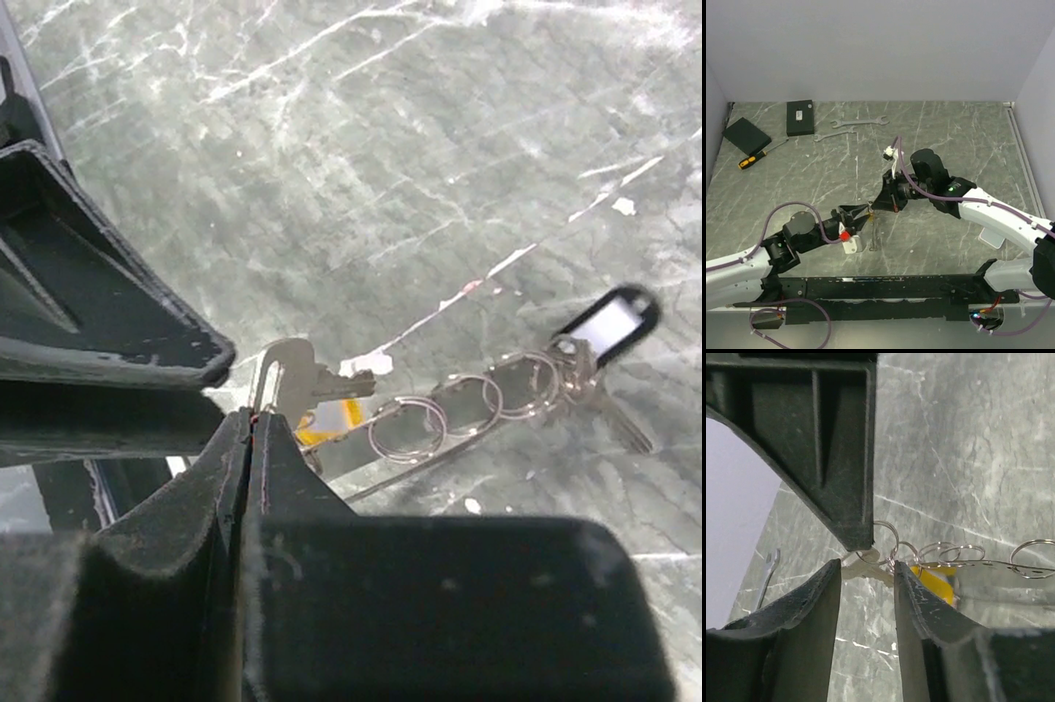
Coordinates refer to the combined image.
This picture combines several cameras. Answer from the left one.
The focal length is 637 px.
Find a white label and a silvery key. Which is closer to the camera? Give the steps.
White label: pixel (610, 322), depth: about 25.8 cm
Silvery key: pixel (291, 378), depth: about 15.4 cm
Depths: 15.4 < 25.8
Closer: silvery key
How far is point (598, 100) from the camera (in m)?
0.27
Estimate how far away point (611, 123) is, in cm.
26.7
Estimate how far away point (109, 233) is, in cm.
15.7
